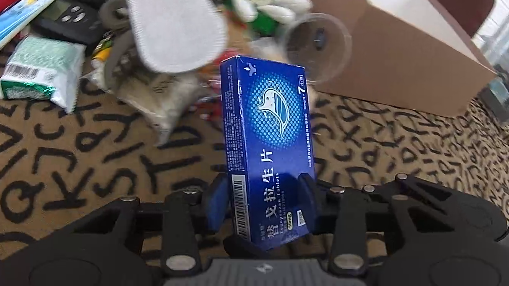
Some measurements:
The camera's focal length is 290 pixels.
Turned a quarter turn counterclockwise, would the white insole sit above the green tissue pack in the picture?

Yes

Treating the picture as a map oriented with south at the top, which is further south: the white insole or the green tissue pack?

The white insole

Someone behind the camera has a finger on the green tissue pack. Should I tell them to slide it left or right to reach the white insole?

Right

